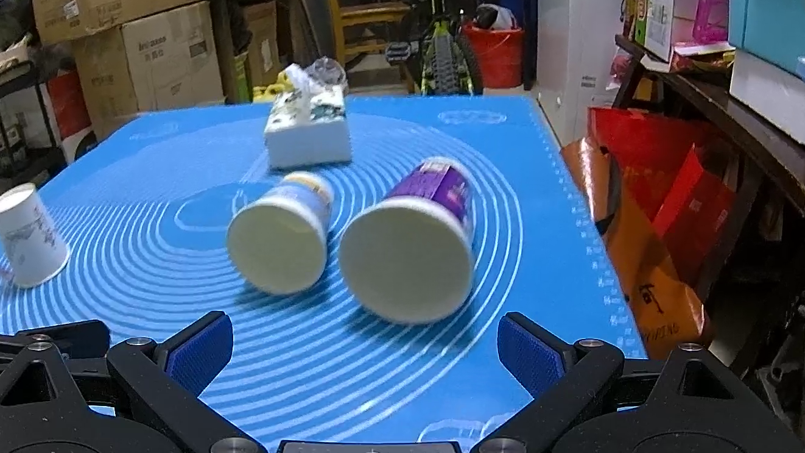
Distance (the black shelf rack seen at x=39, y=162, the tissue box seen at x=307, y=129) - 106.8 cm.
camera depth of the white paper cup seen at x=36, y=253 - 33.4 cm.
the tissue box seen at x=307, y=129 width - 8.8 cm.
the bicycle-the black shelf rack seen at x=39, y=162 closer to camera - The bicycle.
